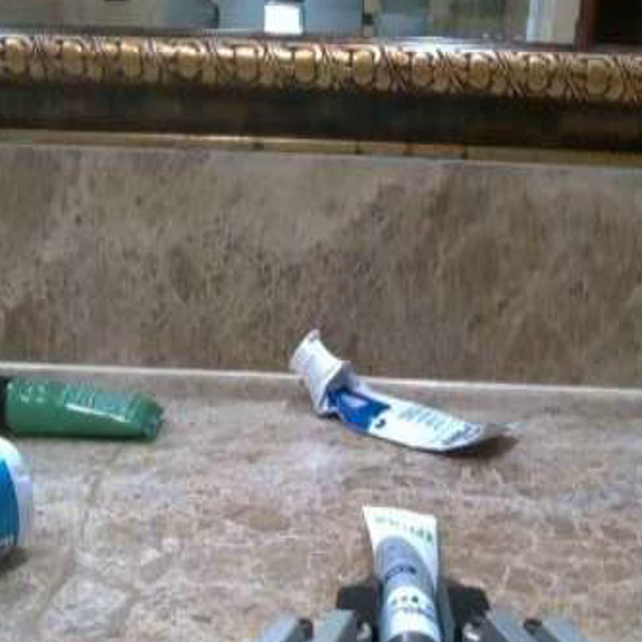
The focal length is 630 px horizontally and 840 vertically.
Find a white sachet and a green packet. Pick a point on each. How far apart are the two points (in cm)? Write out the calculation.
White sachet: at (396, 413), depth: about 39.4 cm
Green packet: at (64, 405), depth: about 35.3 cm
Offset in the image plane: about 18.9 cm
Depth offset = 39.4 - 35.3 = 4.1 cm
Total distance = sqrt(offset in the image plane^2 + depth offset^2) = sqrt(18.9^2 + 4.1^2) = 19.3 cm
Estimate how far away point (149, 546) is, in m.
0.27
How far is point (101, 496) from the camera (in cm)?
30.7
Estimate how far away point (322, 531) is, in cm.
28.9
